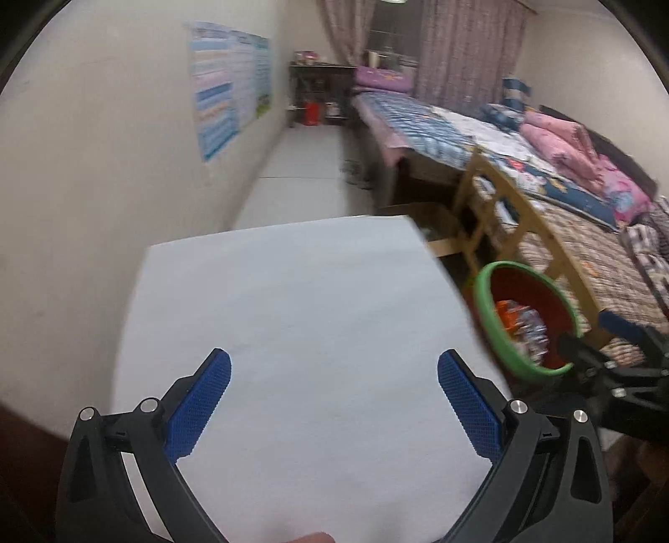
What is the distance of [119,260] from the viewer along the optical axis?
0.442 m

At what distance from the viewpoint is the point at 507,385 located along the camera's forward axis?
0.305 meters

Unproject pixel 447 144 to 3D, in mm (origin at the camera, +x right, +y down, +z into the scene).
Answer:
(429, -527, 821)

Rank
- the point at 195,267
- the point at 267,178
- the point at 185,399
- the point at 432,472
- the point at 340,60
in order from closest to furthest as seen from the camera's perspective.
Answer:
the point at 185,399, the point at 432,472, the point at 195,267, the point at 267,178, the point at 340,60

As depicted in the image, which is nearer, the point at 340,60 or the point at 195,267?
the point at 195,267

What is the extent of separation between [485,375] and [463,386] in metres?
0.285

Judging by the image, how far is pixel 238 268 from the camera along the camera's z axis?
398 millimetres

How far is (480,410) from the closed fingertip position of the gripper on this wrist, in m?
0.079

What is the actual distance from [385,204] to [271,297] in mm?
828

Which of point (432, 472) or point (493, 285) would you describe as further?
point (493, 285)

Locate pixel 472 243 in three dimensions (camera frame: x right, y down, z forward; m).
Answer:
(0.491, -0.137, 0.823)

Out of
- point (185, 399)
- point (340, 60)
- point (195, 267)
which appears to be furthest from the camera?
point (340, 60)

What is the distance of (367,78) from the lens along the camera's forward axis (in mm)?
1917

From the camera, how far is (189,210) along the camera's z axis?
766mm

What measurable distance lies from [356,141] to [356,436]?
2.348 m

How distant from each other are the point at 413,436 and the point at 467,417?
21.7 cm

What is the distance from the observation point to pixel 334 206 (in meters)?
1.335

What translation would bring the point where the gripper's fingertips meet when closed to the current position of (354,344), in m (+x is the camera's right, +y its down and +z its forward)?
(0.025, 0.046, 0.195)

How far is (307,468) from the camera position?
0.220m

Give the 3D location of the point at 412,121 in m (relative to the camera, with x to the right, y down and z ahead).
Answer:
(0.364, -0.756, 1.011)

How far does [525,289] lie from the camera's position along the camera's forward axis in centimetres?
43.2

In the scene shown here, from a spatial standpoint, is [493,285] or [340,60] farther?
[340,60]

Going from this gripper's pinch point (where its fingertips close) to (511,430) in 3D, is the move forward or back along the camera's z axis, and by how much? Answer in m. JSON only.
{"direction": "back", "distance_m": 0.076}

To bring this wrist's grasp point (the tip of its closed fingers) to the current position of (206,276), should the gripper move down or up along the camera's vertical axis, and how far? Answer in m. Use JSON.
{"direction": "up", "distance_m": 0.043}

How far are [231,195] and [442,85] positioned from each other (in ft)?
9.094

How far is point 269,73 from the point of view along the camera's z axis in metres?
1.369

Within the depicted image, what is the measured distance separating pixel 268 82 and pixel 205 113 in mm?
1035
